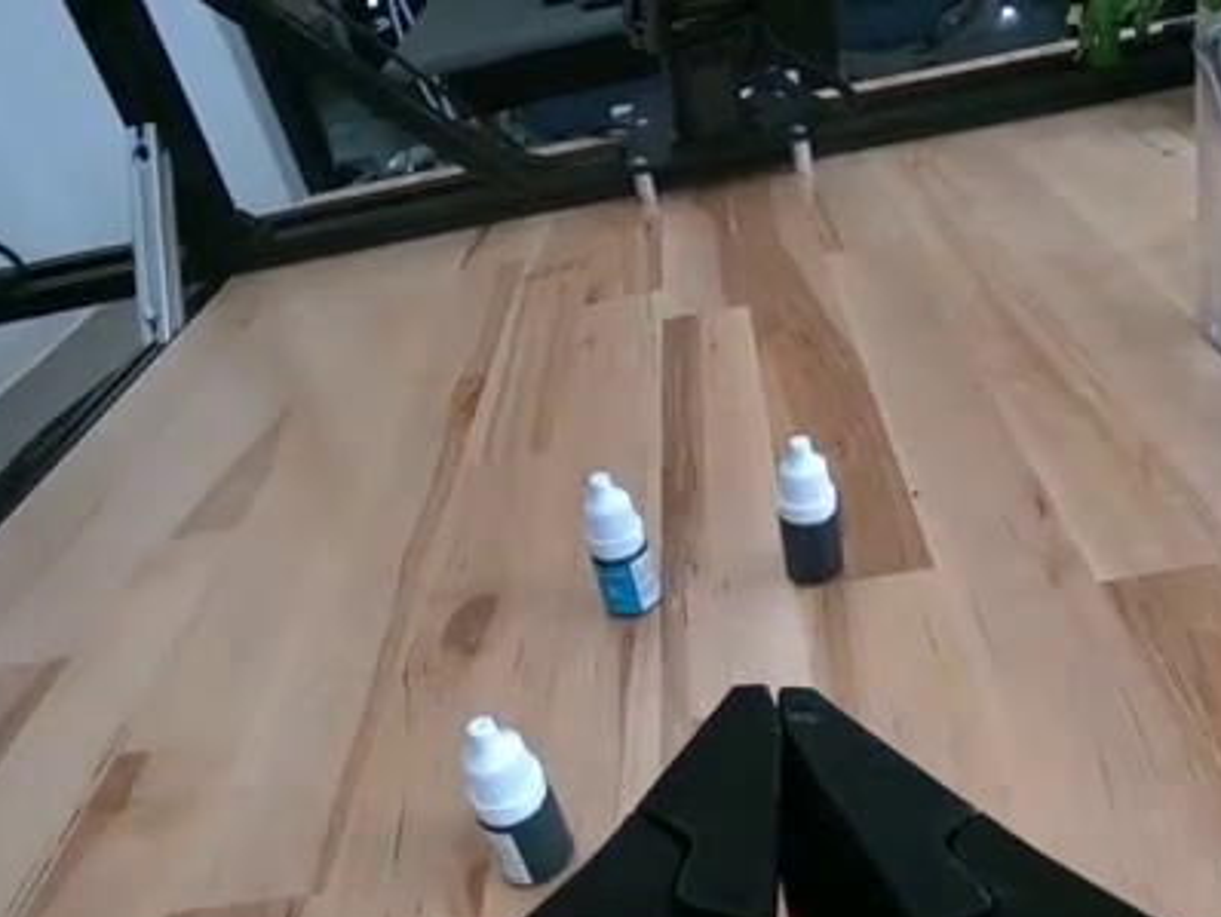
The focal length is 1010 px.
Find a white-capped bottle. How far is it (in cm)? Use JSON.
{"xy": [805, 489], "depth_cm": 30.3}
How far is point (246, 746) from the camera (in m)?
0.311
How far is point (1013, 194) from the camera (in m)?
0.557
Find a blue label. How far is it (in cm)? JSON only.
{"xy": [627, 581], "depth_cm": 31.8}
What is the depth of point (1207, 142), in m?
0.359
